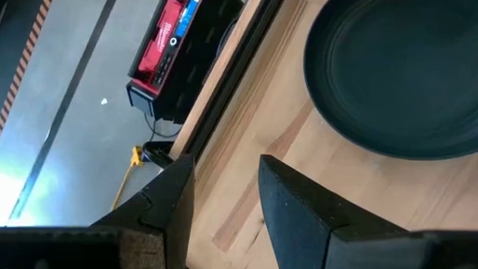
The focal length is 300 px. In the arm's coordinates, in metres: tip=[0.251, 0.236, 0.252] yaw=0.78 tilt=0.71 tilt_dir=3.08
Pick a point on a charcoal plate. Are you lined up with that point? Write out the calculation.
Charcoal plate: at (410, 57)
Spot straight below the gripper: (330, 165)
Offset right in the image ≈ 0.084 m
Offset up in the image ≈ 0.107 m
Image right, in the arm's axes = (cos(yaw), sin(yaw)) = (cos(0.78), sin(0.78)) = (0.711, 0.703)
Image up, in the arm's axes = (-sin(yaw), cos(yaw)) = (-0.703, 0.711)
Move = offset right · image right + offset up · image up = 0.084 · (0.711, 0.703) + 0.107 · (-0.703, 0.711) = (-0.015, 0.135) m
Goal = tip + move = (0.251, 0.236) + (-0.015, 0.135) = (0.236, 0.371) m
Distance to move = √((-0.015)² + 0.135²) = 0.136 m
Lined up (within 0.02 m)? 0.136 ≥ 0.02, so no
